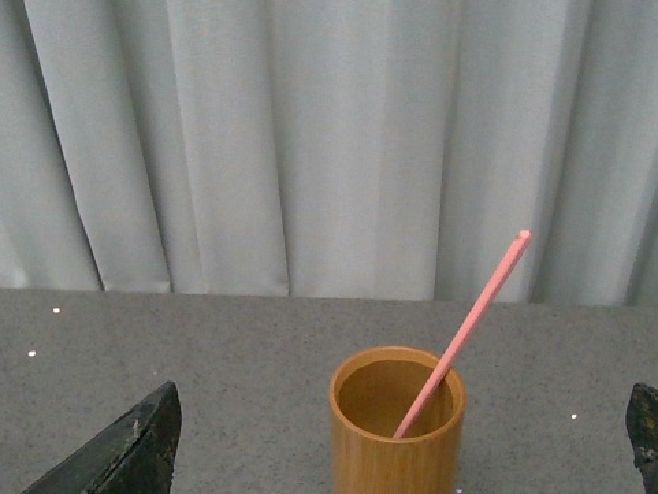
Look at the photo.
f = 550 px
Prompt: Find the distance between the point at <125, 111> and the camera. (in mm) Just the number.
Response: 547

Prompt: Tell me which of the point at <316, 212> and the holder located at <396, 457> is more distant from the lens.
Response: point at <316, 212>

Prompt: In the actual world, the point at <197, 360> is how far from the holder located at <396, 457>? (in mm) Just the number.
Response: 300

